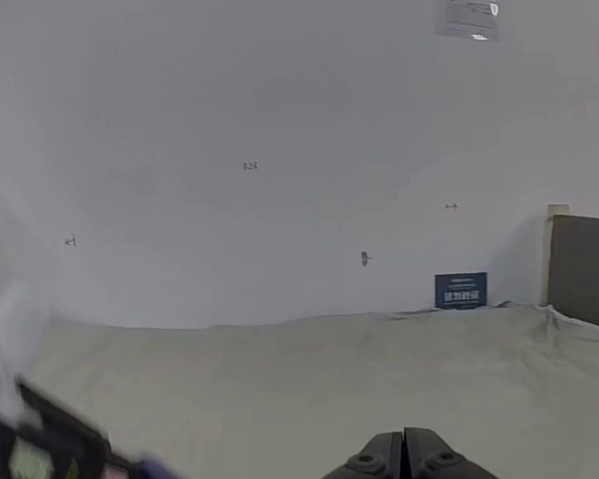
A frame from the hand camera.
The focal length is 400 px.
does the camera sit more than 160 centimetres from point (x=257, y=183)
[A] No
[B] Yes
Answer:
[A] No
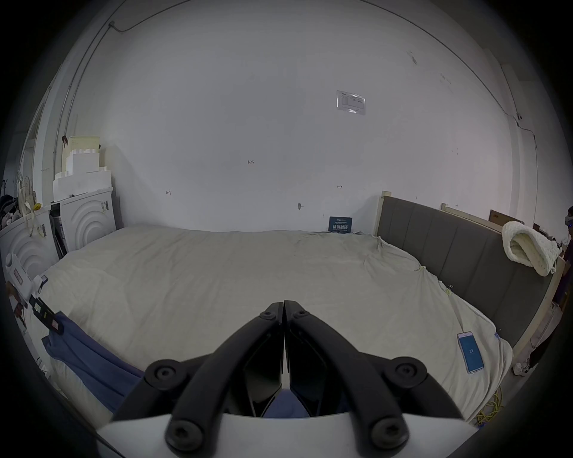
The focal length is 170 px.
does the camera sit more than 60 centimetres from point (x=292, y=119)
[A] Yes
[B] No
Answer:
[A] Yes
